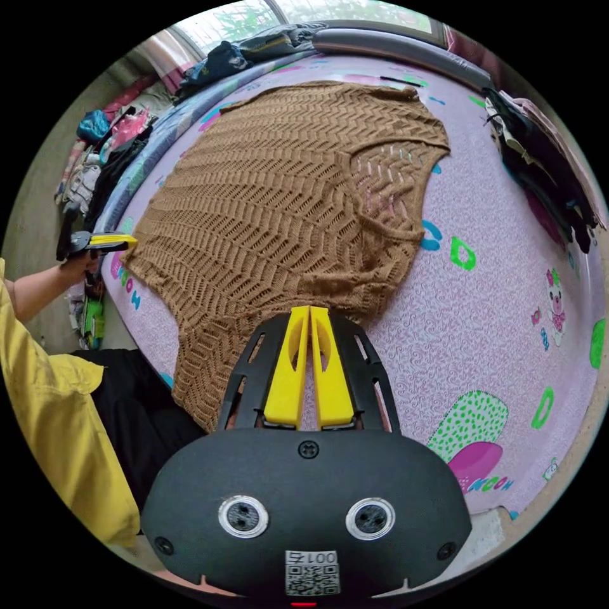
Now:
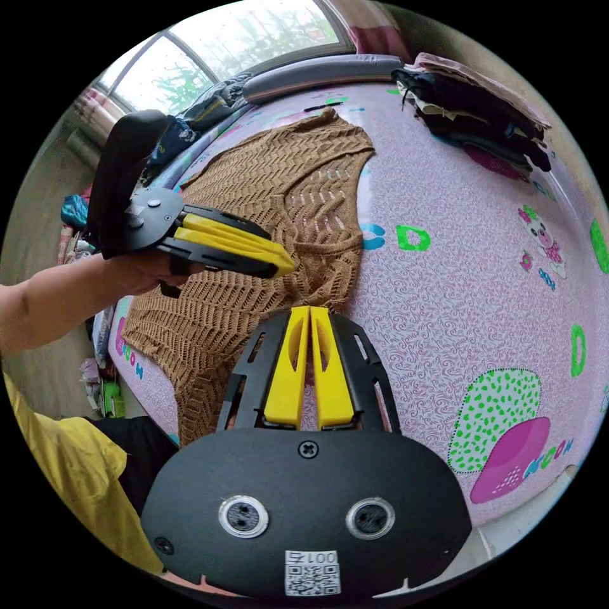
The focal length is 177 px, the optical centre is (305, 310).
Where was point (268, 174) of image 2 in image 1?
[333, 126]
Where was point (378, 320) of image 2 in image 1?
[414, 317]
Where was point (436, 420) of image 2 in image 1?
[428, 415]
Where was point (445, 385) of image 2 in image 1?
[444, 389]
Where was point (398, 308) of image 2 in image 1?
[432, 313]
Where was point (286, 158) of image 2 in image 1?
[356, 118]
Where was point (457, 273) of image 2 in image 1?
[485, 302]
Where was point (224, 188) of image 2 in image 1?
[277, 123]
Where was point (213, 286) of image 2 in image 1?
[248, 228]
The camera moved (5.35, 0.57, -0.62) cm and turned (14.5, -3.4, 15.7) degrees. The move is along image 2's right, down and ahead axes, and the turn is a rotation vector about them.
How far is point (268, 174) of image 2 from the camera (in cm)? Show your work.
Match in image 1: (333, 126)
Lens distortion: too large to triangulate
Depth by eye ≈ 27.0 cm
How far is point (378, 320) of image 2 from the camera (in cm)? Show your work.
Match in image 1: (414, 317)
Lens distortion: too large to triangulate
Depth by eye ≈ 15.4 cm
